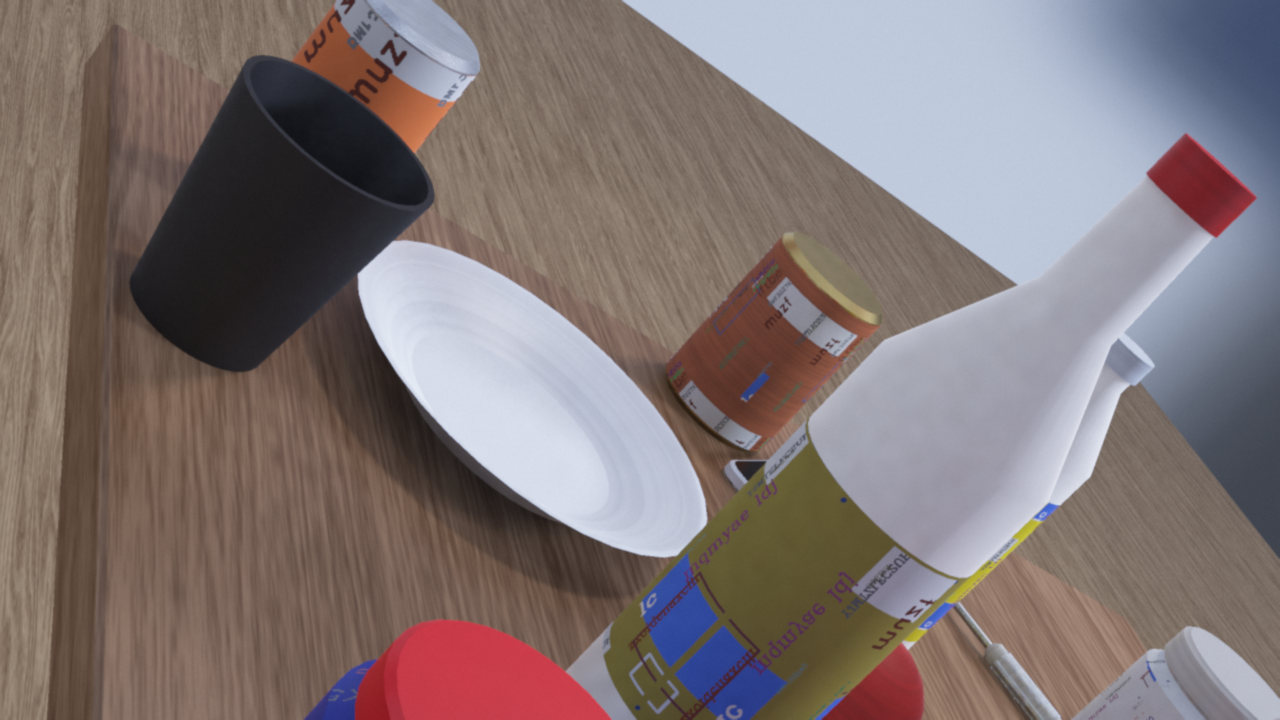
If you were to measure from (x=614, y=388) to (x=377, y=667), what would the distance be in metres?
0.49

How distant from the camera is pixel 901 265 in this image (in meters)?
5.30

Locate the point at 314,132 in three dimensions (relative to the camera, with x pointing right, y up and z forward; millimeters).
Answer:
(-129, 90, 688)

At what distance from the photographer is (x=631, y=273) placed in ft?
11.32

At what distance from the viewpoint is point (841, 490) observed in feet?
1.83

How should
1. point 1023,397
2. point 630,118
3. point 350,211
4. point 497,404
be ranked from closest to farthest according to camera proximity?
point 1023,397, point 350,211, point 497,404, point 630,118

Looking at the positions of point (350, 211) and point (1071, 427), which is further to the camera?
point (350, 211)

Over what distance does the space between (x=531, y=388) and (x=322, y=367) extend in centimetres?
14.4

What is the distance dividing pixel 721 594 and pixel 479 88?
3207mm

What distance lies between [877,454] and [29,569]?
4.031 feet

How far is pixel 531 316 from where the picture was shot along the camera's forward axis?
869mm

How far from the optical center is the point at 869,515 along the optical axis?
555 millimetres

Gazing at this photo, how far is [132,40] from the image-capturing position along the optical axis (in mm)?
840

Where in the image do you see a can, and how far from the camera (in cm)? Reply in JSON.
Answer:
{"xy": [773, 343], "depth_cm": 94.6}

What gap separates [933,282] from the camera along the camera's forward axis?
5441 mm

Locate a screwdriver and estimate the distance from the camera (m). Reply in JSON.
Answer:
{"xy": [1011, 674], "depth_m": 0.983}

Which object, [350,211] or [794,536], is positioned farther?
[350,211]

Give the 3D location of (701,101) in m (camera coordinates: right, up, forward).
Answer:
(0.182, 0.763, 5.126)

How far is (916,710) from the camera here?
723 mm
